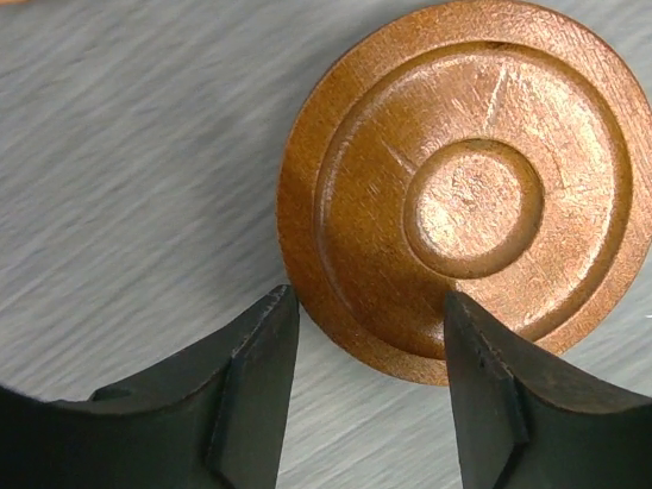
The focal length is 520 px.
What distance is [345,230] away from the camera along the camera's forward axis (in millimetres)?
138

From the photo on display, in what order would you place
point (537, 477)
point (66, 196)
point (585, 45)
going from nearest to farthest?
point (537, 477), point (585, 45), point (66, 196)

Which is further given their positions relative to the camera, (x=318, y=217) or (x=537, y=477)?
(x=318, y=217)

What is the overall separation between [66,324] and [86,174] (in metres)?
0.045

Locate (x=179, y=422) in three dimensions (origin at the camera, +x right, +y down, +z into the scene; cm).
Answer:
(-1.7, 2.1, 6.3)

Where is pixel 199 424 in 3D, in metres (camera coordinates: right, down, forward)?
(-0.016, 0.023, 0.069)

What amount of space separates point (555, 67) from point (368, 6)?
0.050 m

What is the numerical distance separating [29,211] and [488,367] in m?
0.125

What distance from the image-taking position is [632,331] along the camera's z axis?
0.163 m

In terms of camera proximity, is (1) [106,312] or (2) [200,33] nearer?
(2) [200,33]

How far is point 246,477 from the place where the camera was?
93mm

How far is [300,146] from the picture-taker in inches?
5.17

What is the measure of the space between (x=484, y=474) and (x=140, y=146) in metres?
0.113

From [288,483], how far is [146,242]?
3.72 inches

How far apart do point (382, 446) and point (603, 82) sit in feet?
0.432

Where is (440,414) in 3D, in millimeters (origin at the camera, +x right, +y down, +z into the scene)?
(39, 57, 171)

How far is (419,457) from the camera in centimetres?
17.6

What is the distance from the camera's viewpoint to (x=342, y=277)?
14.1 centimetres

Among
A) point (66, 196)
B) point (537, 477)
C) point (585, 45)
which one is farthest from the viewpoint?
point (66, 196)

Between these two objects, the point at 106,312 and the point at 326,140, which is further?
the point at 106,312

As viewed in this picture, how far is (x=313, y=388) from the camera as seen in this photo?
166mm

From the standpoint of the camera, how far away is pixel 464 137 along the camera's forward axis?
0.131m

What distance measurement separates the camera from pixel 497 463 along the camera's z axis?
0.079 metres
